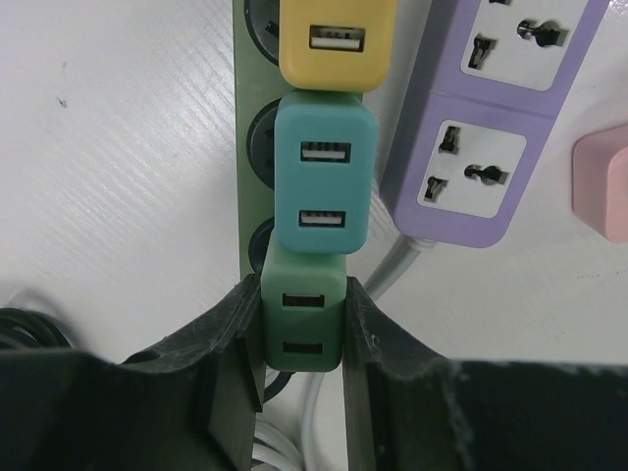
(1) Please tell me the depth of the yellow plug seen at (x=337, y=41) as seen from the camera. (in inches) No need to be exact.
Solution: 3 in
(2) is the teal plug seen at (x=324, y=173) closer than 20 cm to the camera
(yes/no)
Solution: yes
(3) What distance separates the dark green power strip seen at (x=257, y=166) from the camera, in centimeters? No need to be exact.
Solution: 14 cm
